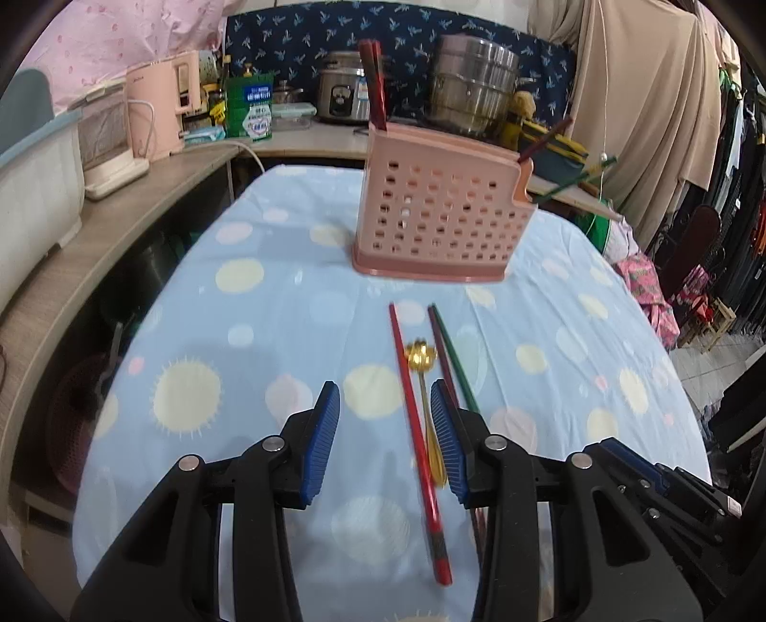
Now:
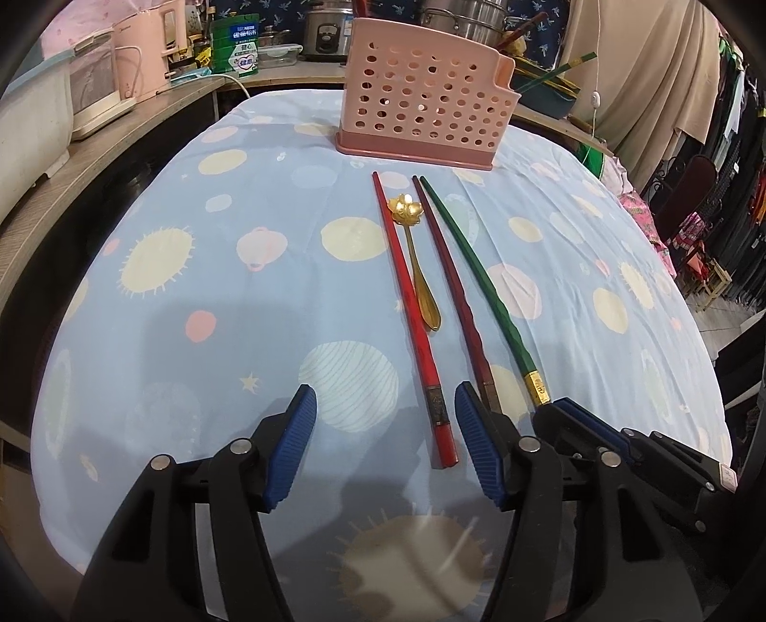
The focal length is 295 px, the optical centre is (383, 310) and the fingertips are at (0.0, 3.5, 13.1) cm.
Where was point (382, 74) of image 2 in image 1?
[400, 197]
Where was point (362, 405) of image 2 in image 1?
[380, 547]
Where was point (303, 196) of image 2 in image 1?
[324, 337]
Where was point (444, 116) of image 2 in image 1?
[461, 236]
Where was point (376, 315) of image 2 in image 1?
[392, 470]
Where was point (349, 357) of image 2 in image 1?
[370, 510]
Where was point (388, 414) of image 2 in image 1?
[401, 553]
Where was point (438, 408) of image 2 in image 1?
[440, 547]
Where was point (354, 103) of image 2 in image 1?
[372, 225]
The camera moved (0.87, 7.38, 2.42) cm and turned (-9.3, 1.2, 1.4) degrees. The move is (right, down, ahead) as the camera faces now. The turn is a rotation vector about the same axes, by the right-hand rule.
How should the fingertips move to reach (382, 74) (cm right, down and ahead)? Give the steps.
In image 1: (400, 197)
Lens distortion: too large to triangulate
Estimated depth ≈ 20.3 cm
Right of the camera ≈ -0.1 cm
Down from the camera ≈ -21.3 cm
From the fingertips = (right, down, depth) − fingertips = (-0.1, -21.3, 20.3) − (0.0, 3.5, 13.1) = (-0.1, -24.8, 7.2) cm
Between the fingers? no
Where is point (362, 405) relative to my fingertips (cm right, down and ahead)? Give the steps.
In image 1: (380, 547)
Lens distortion: too large to triangulate
Estimated depth ≈ 13.1 cm
Right of the camera ≈ -1.0 cm
Down from the camera ≈ 4.4 cm
From the fingertips = (right, down, depth) − fingertips = (-1.0, 4.4, 13.1) − (0.0, 3.5, 13.1) = (-1.0, 0.9, 0.0) cm
Between the fingers? yes
